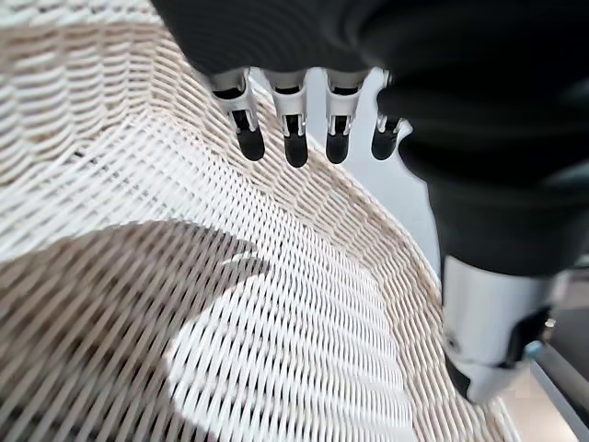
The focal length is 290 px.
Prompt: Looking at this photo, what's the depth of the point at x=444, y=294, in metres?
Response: 0.073 m.

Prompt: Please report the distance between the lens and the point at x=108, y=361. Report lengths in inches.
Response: The camera is 4.0 in from the point at x=108, y=361.

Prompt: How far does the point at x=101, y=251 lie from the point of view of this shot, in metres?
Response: Looks like 0.123 m.

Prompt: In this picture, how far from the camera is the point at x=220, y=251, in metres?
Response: It's 0.174 m away.

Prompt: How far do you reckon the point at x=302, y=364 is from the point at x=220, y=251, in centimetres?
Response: About 8.1 cm.

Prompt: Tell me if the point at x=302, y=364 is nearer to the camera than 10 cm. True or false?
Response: false

